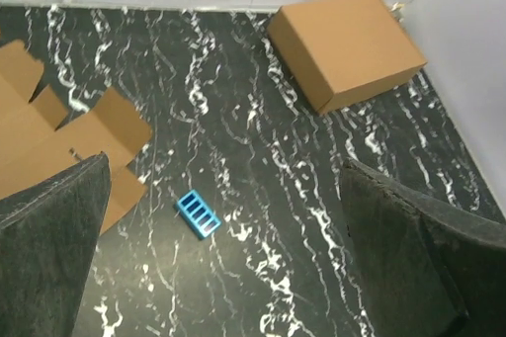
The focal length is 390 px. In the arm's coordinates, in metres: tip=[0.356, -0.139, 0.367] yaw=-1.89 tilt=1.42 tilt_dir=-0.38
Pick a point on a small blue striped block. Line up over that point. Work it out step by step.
Small blue striped block: at (191, 206)
Where the gripper would land: (108, 284)
Offset right in the picture ≈ 0.088 m
Offset up in the picture ≈ 0.097 m
Picture right, in the arm's axes = (cos(yaw), sin(yaw)) = (cos(-1.89), sin(-1.89)) = (-0.314, -0.949)
Picture up, in the arm's axes = (-sin(yaw), cos(yaw)) = (0.949, -0.314)
Move = offset right × picture right + offset up × picture up = 0.088 × (-0.314, -0.949) + 0.097 × (0.949, -0.314) = (0.064, -0.114) m
New position = tip + move = (0.356, -0.139) + (0.064, -0.114) = (0.420, -0.253) m
Length of the move = √(0.064² + (-0.114)²) = 0.131 m
Lined up to begin with (within 0.02 m)? 0.131 ≥ 0.02, so no
